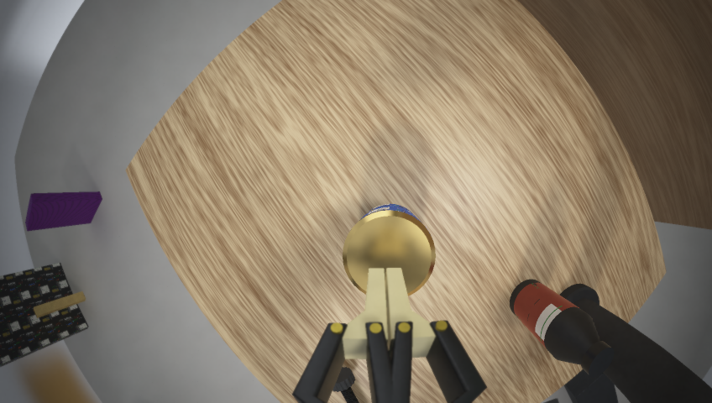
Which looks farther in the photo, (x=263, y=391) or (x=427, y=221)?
(x=263, y=391)

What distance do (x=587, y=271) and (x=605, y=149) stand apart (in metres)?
0.18

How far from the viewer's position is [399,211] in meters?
0.21

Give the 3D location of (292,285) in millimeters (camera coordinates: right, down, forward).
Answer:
(-82, 107, 333)

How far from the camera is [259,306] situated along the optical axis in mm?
341

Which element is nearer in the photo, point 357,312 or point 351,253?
point 351,253

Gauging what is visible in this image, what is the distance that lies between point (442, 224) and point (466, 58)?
0.697 feet

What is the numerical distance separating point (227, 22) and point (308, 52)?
1.47 m

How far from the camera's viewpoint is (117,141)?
1.41m

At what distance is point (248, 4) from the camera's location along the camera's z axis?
1236mm

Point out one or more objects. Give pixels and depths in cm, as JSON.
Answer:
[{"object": "can", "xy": [390, 247], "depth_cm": 20.5}, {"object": "bolt", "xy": [345, 384], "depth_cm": 29.4}, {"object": "bottle", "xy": [561, 327], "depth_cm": 18.2}]

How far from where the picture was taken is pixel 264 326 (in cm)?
34.2

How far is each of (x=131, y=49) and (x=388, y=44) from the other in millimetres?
2317

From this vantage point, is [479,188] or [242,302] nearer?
[479,188]

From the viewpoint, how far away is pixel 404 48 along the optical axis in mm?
302

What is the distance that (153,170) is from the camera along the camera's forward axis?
35.9cm

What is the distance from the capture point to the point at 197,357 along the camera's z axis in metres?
1.38

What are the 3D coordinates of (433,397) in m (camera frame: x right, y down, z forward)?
(0.113, 0.286, 0.315)
